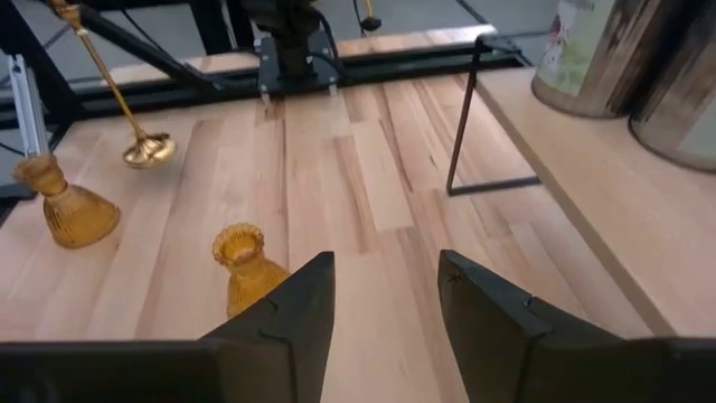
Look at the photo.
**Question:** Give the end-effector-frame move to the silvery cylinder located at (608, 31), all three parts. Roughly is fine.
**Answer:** 145mm to the right, 77mm up and 150mm forward, relative to the hand.

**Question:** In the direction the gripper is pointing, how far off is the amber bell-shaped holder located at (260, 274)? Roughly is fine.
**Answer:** 148mm ahead.

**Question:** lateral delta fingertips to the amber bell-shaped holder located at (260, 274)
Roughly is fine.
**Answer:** About 85mm to the left.

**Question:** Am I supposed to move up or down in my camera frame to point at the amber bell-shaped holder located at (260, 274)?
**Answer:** Shift down, then it points at the amber bell-shaped holder located at (260, 274).

